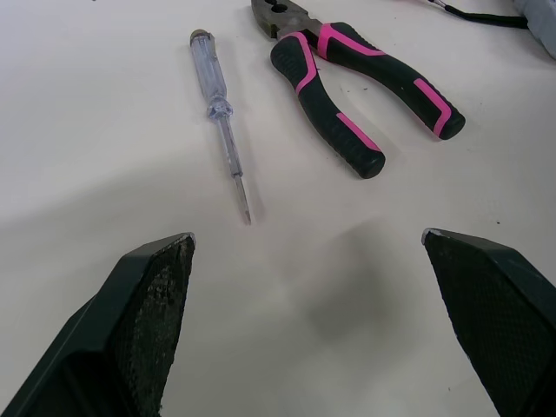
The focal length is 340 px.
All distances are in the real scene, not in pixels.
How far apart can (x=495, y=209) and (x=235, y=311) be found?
0.364 ft

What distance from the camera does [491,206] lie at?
5.49 inches

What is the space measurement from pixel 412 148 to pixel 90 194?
5.52 inches

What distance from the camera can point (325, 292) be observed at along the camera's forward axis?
0.394 feet

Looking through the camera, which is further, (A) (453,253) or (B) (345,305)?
(B) (345,305)

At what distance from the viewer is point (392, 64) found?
164 mm

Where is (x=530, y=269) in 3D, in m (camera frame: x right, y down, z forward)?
(0.050, 0.011, 0.068)

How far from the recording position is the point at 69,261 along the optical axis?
0.121 m

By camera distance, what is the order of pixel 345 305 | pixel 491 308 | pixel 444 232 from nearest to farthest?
pixel 491 308 < pixel 444 232 < pixel 345 305

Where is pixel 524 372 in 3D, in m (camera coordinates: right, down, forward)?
(0.045, 0.029, 0.063)

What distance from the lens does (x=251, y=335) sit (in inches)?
4.40

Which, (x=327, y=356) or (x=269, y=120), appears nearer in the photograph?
(x=327, y=356)

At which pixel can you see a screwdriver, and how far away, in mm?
[212, 78], 163 mm

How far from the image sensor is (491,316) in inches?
2.81

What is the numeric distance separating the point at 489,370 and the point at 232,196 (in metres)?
0.101

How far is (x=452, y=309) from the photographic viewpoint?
3.45 inches

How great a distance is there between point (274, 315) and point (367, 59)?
0.434ft

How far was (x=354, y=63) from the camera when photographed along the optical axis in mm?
176
